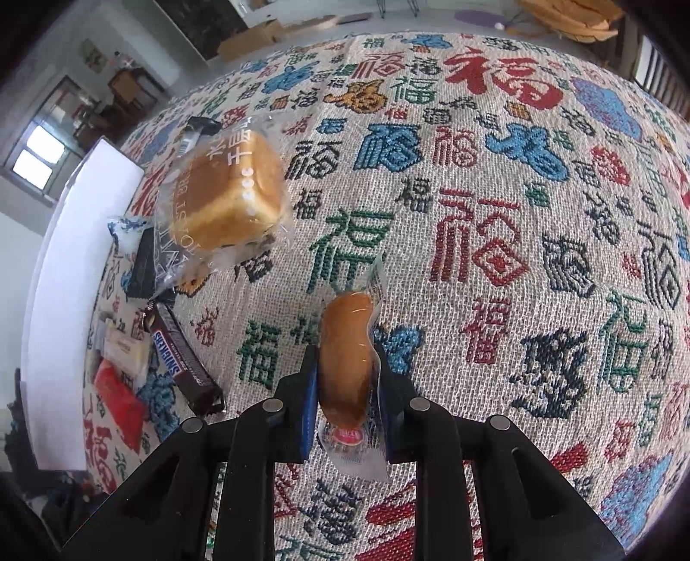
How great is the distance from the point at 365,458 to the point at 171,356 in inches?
5.20

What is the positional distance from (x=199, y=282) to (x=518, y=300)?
201 millimetres

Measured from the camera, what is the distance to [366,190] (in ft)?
0.496

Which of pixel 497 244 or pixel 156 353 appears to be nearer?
pixel 497 244

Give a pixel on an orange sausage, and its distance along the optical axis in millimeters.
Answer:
(347, 358), 95 millimeters

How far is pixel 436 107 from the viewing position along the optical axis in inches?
6.24

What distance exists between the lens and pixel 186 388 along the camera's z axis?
133 millimetres

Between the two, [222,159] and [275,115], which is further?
[275,115]

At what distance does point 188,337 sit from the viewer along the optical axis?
165 mm

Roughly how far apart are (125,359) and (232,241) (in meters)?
0.151

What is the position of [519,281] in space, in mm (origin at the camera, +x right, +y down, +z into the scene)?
(87, -2, 109)

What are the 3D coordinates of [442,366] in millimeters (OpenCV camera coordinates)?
(46, 37, 111)

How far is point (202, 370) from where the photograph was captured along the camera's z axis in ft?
0.477

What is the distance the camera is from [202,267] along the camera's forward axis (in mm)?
160

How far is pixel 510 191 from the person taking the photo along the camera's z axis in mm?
123

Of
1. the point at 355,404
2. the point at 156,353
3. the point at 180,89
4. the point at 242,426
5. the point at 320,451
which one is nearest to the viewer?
the point at 242,426

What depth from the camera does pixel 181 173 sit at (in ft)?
0.467

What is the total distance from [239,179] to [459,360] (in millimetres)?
144
